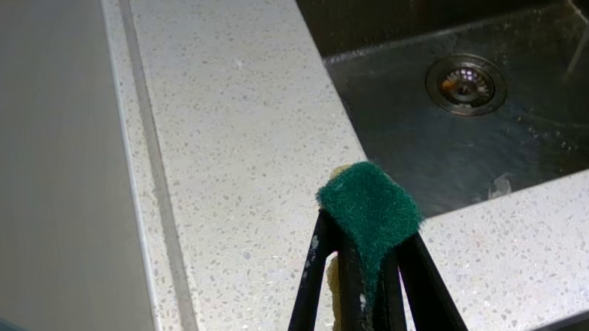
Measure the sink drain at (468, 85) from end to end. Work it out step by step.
True size ~ 11.6 cm
Opposite edges: (426, 85), (505, 85)
Apparent size = 505 - 426 = 79 px
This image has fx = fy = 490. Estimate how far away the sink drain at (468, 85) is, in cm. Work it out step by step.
Distance = focal length * true size / apparent size = 490 * 11.6 / 79 = 71.9 cm
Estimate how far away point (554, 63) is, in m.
0.73
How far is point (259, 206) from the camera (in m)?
0.36
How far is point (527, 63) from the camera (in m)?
0.73
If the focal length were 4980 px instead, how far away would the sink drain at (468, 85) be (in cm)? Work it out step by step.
Distance = focal length * true size / apparent size = 4980 * 11.6 / 79 = 731.2 cm
